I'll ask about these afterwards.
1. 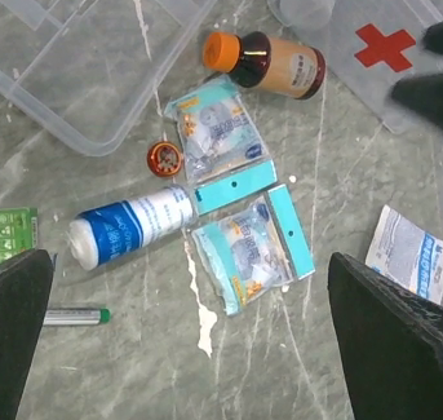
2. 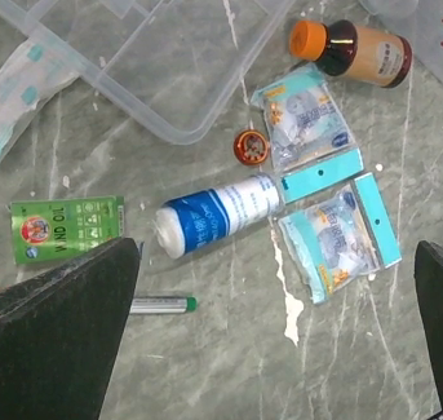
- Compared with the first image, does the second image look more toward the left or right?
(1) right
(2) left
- (2)
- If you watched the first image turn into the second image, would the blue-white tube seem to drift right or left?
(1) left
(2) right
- (2)
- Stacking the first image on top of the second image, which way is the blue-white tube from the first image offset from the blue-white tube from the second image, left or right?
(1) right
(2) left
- (2)
